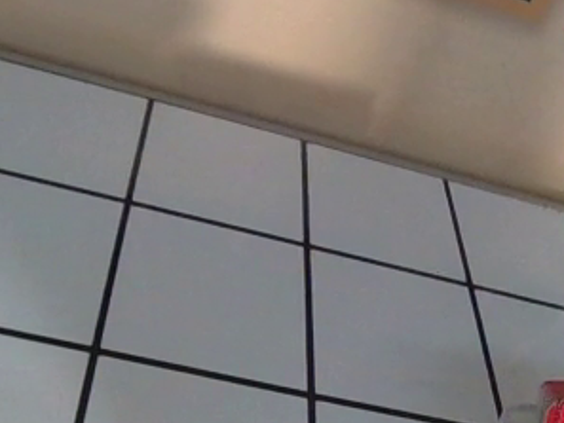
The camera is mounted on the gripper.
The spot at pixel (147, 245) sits 37.7 centimeters from the camera.
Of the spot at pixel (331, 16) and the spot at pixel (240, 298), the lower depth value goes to the spot at pixel (240, 298).
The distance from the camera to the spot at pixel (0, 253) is 34.2 centimeters.
